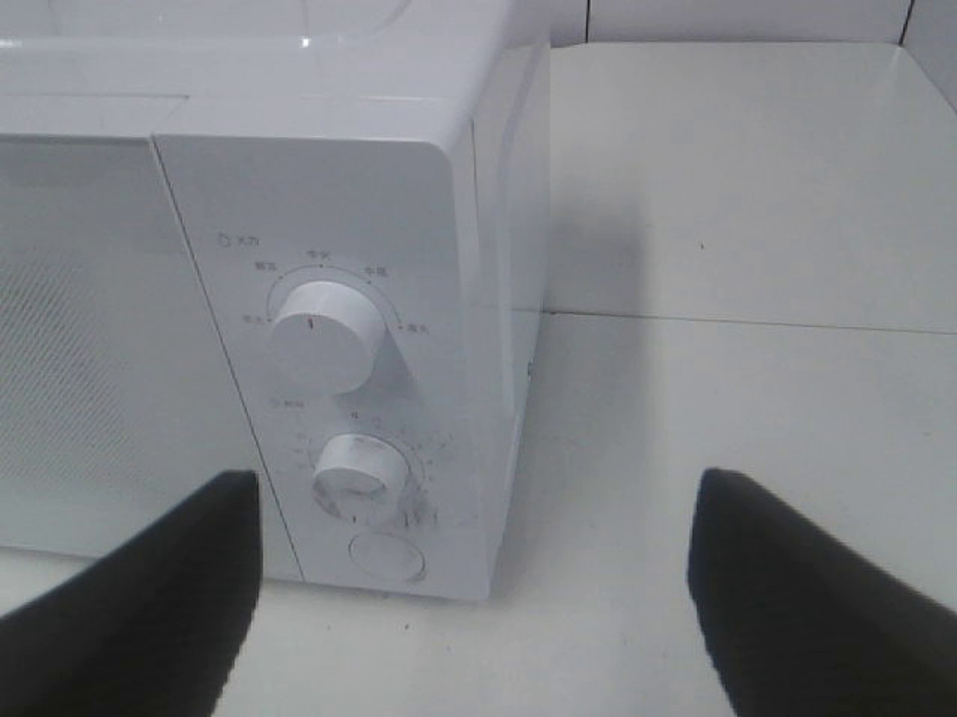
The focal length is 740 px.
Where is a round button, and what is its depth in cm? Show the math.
Pixel: (326, 327)
Opposite edges: (275, 318), (378, 353)
Size in the image = sqrt((378 - 275)^2 + (353 - 318)^2) = 109 px
True size ≈ 3.5 cm
Distance from the camera = focal length * true size / size in the image = 740 * 3.5 / 109 = 23.8 cm
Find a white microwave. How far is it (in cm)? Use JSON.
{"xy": [274, 217], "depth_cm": 24.0}
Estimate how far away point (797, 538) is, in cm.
9.4
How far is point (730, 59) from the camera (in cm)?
96.8
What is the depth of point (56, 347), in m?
0.296
